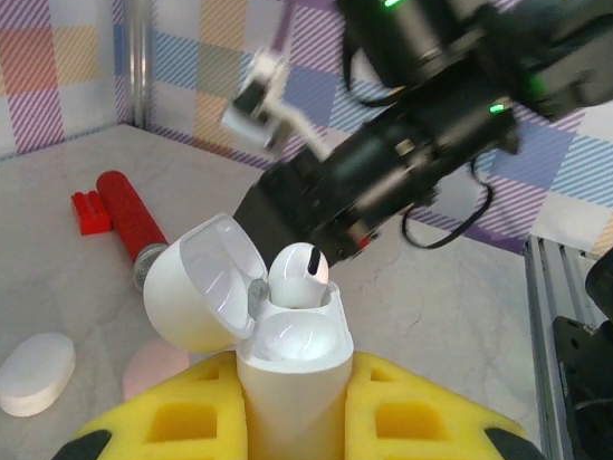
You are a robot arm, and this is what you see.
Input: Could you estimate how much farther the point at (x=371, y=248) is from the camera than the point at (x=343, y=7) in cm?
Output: ~34.5 cm
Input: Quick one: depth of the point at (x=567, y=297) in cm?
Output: ~54.7 cm
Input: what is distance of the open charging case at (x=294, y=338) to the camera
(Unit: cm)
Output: ~7.8 cm
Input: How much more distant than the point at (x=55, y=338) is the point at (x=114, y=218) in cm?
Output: ~15.7 cm
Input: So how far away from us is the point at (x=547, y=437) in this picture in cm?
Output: ~36.4 cm
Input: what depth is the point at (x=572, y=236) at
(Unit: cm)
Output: ~66.6 cm
